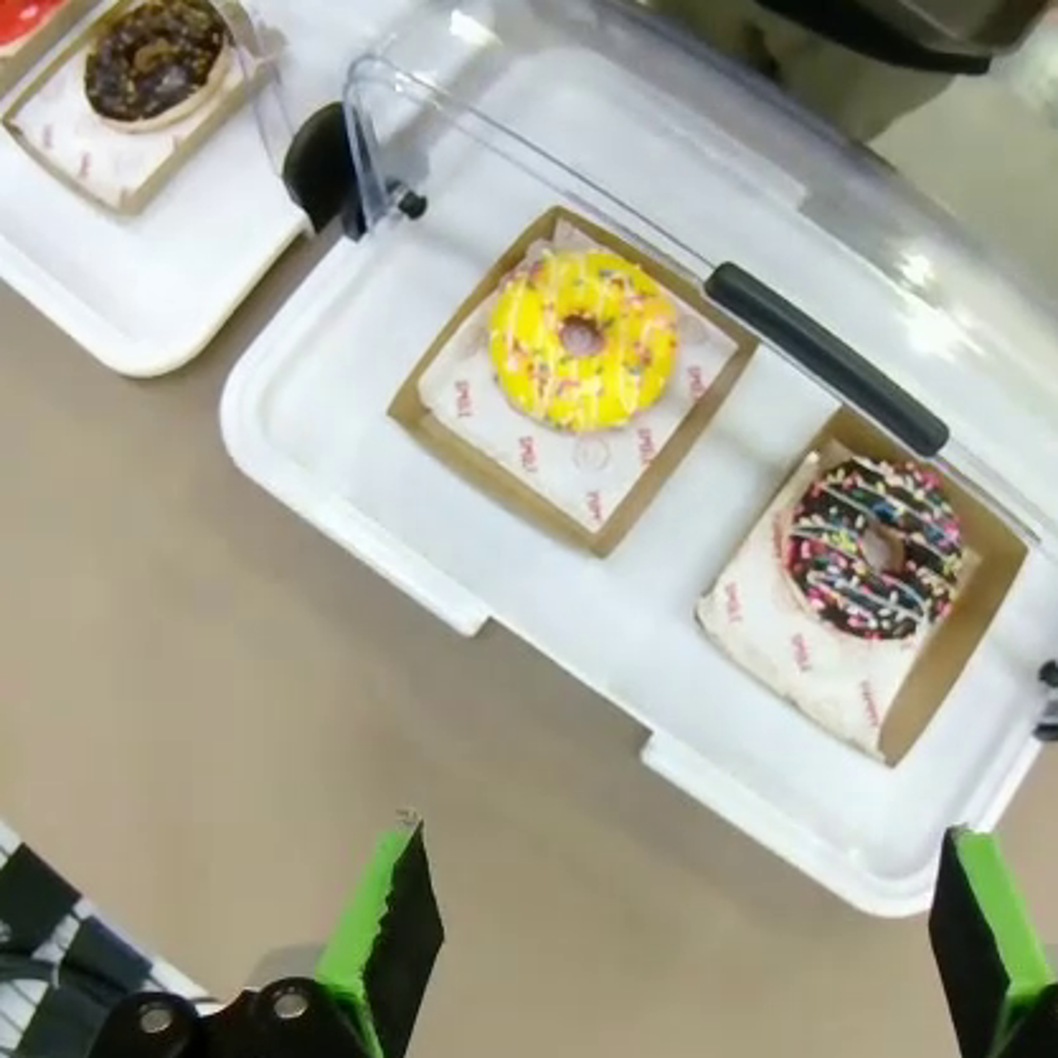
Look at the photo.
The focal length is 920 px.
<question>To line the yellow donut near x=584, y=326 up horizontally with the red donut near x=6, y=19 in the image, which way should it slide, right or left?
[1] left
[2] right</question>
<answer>1</answer>
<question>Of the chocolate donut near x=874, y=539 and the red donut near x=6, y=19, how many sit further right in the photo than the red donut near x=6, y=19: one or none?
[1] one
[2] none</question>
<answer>1</answer>
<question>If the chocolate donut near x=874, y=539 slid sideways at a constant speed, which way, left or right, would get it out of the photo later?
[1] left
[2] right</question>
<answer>1</answer>
